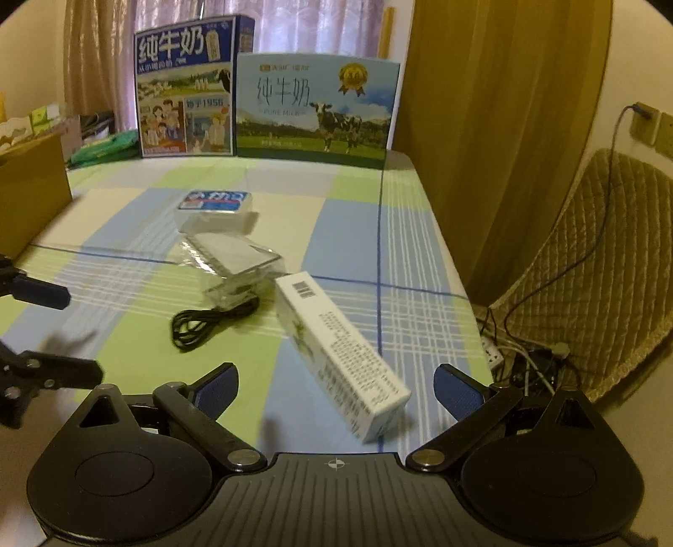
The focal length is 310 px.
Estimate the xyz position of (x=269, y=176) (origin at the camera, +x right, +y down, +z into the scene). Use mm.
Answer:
(-105, -181, 471)

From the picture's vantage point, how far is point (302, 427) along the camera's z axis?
0.183 m

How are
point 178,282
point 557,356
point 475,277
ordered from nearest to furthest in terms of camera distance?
point 178,282
point 557,356
point 475,277

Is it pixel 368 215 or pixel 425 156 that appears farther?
pixel 425 156

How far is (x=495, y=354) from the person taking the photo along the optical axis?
2.055ft

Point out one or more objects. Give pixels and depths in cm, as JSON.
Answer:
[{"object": "white carton", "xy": [341, 354], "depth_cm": 18.3}]

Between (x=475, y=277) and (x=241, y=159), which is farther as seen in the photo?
(x=475, y=277)

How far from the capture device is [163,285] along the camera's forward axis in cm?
26.8

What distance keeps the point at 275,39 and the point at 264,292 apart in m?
1.416

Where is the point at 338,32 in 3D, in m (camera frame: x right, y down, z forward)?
(0.014, -1.122, 1.026)

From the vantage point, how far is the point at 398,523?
0.040 meters

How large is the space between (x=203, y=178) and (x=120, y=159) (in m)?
0.287

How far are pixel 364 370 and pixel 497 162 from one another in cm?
67.7

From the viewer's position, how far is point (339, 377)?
7.00 inches

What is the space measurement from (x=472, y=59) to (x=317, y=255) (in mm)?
560

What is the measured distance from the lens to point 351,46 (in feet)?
3.504

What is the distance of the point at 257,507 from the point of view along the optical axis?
1.69 inches

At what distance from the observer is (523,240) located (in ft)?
2.482
